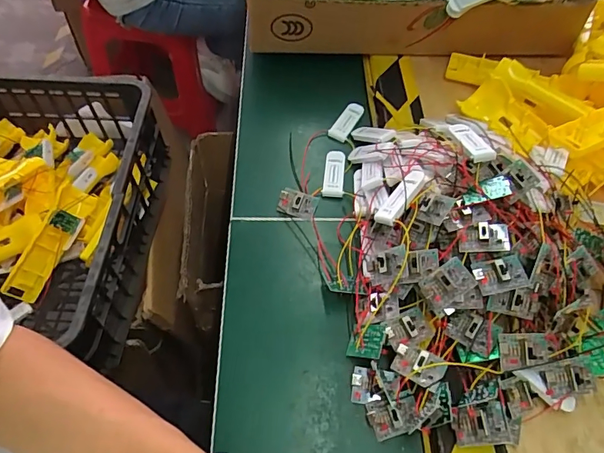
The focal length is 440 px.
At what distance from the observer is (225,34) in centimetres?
104.6

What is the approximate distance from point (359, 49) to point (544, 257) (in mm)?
331

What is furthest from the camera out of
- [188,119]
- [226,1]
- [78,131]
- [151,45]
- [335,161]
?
[188,119]

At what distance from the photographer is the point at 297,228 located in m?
0.423

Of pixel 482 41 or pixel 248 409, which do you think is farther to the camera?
pixel 482 41

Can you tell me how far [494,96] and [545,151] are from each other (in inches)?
3.21

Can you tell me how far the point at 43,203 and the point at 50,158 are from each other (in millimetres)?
78

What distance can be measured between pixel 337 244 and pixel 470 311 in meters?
0.130

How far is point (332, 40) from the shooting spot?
51.6cm

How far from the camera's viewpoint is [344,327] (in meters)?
0.368

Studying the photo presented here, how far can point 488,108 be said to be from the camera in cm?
46.6

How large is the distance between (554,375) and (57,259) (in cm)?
59.6

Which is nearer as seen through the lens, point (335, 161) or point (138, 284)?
point (335, 161)

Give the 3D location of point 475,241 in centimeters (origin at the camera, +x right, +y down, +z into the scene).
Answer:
(13.0, 1.2, 33.1)

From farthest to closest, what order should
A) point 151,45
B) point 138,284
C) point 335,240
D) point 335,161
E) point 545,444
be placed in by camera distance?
point 151,45 → point 138,284 → point 335,161 → point 335,240 → point 545,444

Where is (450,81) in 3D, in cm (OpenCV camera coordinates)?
(17.2, -16.8, 51.1)

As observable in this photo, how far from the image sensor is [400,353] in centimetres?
33.1

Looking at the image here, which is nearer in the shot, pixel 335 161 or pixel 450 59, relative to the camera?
pixel 335 161

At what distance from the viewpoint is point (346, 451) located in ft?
1.045

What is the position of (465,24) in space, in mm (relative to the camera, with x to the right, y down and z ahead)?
(182, -223, 486)

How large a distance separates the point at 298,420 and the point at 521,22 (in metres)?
0.466

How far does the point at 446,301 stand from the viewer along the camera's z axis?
323 mm

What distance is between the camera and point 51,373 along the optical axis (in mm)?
321
